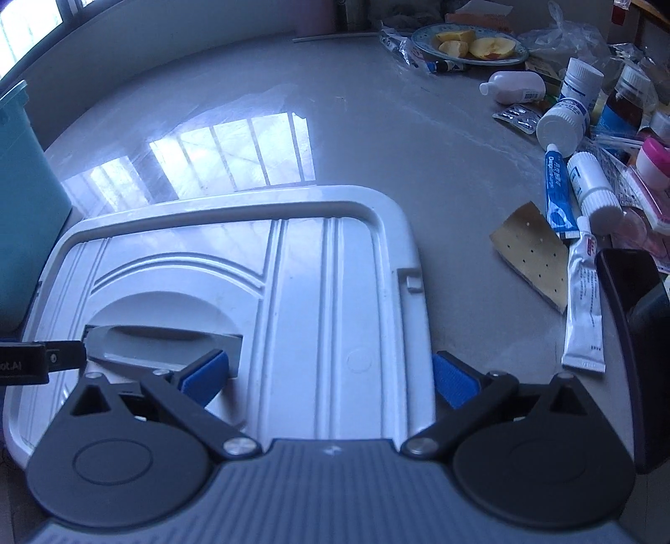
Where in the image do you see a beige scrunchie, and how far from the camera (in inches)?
no beige scrunchie in this image
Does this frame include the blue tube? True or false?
true
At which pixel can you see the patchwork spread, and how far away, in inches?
not in this picture
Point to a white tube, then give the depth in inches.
column 584, row 310, 6.7 in
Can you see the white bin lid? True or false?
true
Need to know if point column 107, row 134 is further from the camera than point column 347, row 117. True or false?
true
